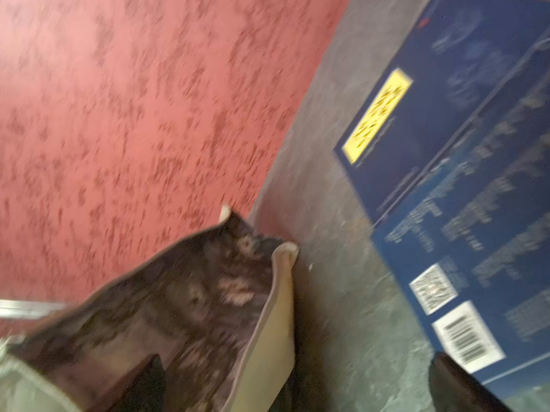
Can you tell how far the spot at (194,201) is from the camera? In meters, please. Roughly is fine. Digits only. 0.66
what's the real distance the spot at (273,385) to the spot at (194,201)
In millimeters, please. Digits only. 472
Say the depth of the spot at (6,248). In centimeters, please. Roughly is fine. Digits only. 67
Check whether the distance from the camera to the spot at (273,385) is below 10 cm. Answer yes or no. No
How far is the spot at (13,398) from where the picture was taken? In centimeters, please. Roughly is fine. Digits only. 29
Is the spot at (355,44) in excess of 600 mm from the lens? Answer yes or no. No
